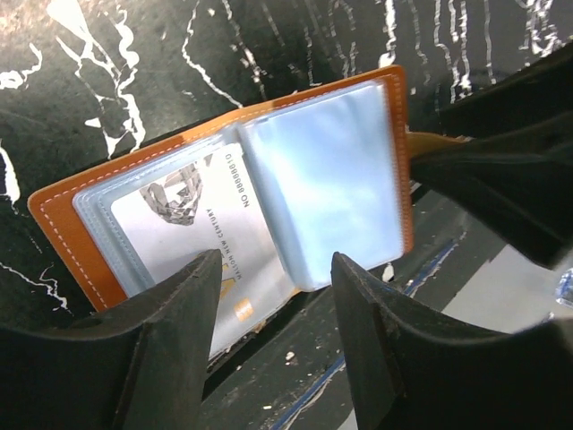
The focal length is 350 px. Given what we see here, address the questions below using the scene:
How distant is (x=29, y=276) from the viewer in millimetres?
125

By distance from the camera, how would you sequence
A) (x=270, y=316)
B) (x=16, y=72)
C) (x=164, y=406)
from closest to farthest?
(x=164, y=406)
(x=16, y=72)
(x=270, y=316)

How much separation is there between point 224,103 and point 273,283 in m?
0.084

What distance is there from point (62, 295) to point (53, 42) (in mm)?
89

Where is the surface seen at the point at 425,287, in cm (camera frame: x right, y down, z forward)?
(11.7, 5.5, 28.0)

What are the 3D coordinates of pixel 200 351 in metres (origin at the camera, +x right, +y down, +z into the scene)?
(-0.025, 0.042, 0.111)

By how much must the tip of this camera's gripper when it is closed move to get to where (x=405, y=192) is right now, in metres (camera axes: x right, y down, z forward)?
(0.062, -0.031, 0.020)

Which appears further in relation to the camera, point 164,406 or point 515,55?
point 515,55

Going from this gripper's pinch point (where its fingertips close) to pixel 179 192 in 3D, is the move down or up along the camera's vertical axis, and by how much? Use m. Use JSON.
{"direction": "up", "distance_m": 0.028}

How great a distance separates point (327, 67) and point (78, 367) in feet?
0.535

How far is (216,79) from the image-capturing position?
0.143m

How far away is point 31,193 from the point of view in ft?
0.390

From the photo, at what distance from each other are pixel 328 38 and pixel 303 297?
0.468 ft

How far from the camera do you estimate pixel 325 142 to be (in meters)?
0.147

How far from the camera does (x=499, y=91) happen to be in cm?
16.8

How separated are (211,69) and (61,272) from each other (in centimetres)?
9.8

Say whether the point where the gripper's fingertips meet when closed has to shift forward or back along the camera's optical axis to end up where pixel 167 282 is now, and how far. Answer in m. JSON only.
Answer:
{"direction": "back", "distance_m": 0.046}

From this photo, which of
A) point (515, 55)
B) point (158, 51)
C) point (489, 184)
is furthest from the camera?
point (515, 55)

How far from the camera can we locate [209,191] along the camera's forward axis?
139mm

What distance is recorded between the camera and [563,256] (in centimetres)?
14.2

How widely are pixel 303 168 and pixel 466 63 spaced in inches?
6.38

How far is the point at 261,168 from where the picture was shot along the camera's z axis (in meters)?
0.144

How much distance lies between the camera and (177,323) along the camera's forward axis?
85mm

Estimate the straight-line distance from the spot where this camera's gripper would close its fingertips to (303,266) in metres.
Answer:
0.021

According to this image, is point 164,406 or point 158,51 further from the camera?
point 158,51

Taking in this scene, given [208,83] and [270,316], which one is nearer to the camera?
[208,83]

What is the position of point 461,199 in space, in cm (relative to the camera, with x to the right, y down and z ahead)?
(9.0, -0.9, 17.3)
